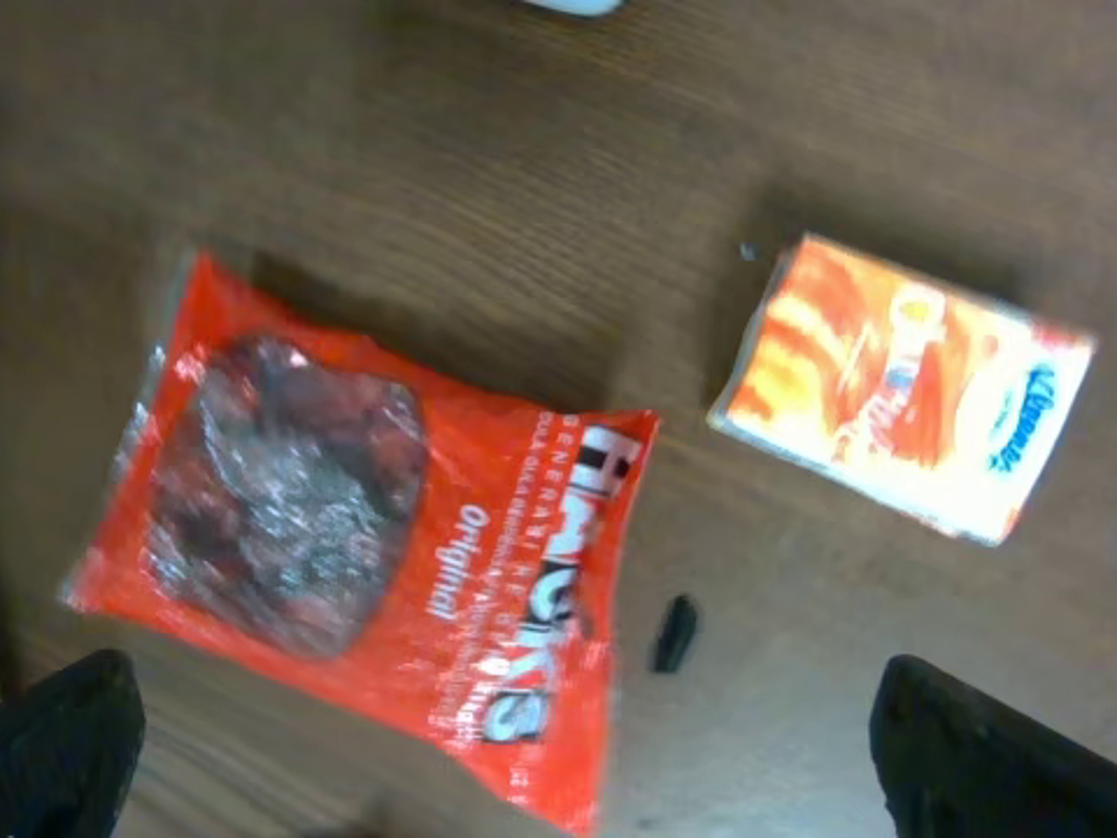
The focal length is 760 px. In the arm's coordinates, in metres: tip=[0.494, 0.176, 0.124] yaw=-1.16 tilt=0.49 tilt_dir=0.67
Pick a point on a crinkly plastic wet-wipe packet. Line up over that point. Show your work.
Crinkly plastic wet-wipe packet: at (906, 382)
Where the gripper would land: (555, 571)
Error right in the picture ≈ 0.084 m
Error up in the picture ≈ 0.047 m
Picture right, in the arm's axes = (cos(yaw), sin(yaw)) = (cos(-1.16), sin(-1.16)) = (0.399, -0.917)
Picture up, in the arm's axes = (-sin(yaw), cos(yaw)) = (0.917, 0.399)
Move = error right × picture right + error up × picture up = 0.084 × (0.399, -0.917) + 0.047 × (0.917, 0.399) = (0.077, -0.058) m
New position = tip + move = (0.494, 0.176) + (0.077, -0.058) = (0.571, 0.118) m
Length of the move = √(0.077² + (-0.058)²) = 0.096 m
Lined up before the move (within 0.02 m)? 0.096 ≥ 0.02, so no
